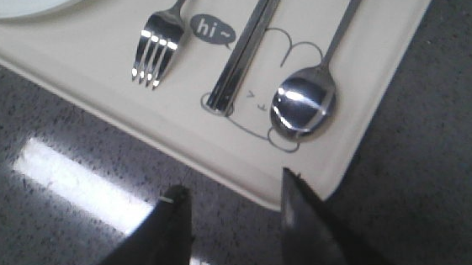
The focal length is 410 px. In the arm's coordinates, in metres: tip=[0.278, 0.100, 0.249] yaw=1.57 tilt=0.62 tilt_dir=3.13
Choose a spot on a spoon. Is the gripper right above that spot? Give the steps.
Spoon: pixel (303, 105)
Spot straight below the gripper: (239, 212)
Offset right in the image ≈ 0.040 m
Offset up in the image ≈ 0.061 m
Image right, in the arm's axes = (cos(yaw), sin(yaw)) = (cos(1.57), sin(1.57)) = (0.001, 1.000)
Image up, in the arm's axes = (-sin(yaw), cos(yaw)) = (-1.000, 0.001)
Move = offset right × image right + offset up × image up = 0.040 × (0.001, 1.000) + 0.061 × (-1.000, 0.001) = (-0.061, 0.040) m
Target = tip + move = (0.278, 0.100) + (-0.061, 0.040) = (0.217, 0.140) m
Length of the move = √((-0.061)² + 0.040²) = 0.073 m
Lined up (within 0.02 m)? 0.073 ≥ 0.02, so no
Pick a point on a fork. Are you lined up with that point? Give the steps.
Fork: pixel (162, 31)
Spot straight below the gripper: (239, 212)
Offset right in the image ≈ -0.045 m
Offset up in the image ≈ 0.109 m
Image right, in the arm's axes = (cos(yaw), sin(yaw)) = (cos(1.57), sin(1.57)) = (0.001, 1.000)
Image up, in the arm's axes = (-sin(yaw), cos(yaw)) = (-1.000, 0.001)
Move = offset right × image right + offset up × image up = -0.045 × (0.001, 1.000) + 0.109 × (-1.000, 0.001) = (-0.109, -0.045) m
Target = tip + move = (0.278, 0.100) + (-0.109, -0.045) = (0.169, 0.055) m
Length of the move = √((-0.109)² + (-0.045)²) = 0.118 m
Lined up (within 0.02 m)? 0.118 ≥ 0.02, so no
